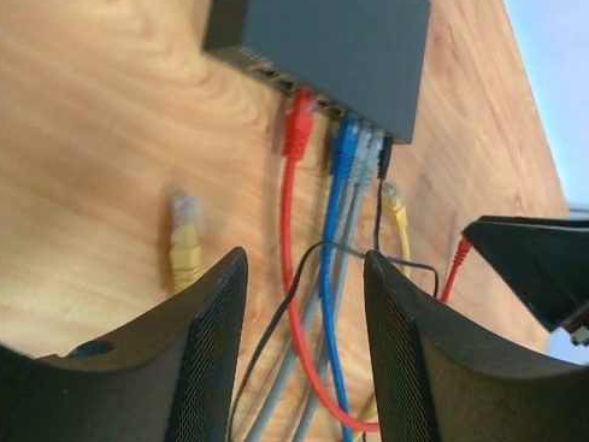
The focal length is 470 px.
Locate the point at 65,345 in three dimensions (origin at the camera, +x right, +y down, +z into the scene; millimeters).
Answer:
(-80, 43, 168)

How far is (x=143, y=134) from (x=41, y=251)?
0.185 feet

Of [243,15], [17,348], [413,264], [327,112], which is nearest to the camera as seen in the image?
[17,348]

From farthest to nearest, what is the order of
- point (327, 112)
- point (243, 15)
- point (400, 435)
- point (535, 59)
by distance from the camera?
point (535, 59) > point (327, 112) > point (243, 15) > point (400, 435)

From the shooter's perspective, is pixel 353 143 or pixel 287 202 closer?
pixel 287 202

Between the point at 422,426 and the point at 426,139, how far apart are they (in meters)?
0.33

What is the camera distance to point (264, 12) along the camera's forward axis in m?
0.19

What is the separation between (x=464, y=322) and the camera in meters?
0.09

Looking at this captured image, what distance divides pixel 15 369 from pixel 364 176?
0.848ft

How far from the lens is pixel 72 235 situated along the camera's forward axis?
0.545 feet

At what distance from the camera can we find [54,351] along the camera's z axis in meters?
0.17

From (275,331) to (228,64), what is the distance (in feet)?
0.46

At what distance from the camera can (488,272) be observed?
21.02 inches

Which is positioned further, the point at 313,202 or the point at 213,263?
the point at 313,202

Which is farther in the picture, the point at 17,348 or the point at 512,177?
the point at 512,177

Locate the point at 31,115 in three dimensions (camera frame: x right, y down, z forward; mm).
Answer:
(-85, -34, 151)

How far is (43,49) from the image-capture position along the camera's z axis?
15.2 centimetres

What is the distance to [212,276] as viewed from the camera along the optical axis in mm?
121

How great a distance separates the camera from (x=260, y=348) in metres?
0.24

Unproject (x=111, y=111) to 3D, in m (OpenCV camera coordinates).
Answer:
(-0.067, -0.040, 0.172)

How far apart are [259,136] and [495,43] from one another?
1.240ft

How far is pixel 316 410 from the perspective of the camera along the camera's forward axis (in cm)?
29.0

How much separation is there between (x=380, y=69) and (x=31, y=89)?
0.18 meters
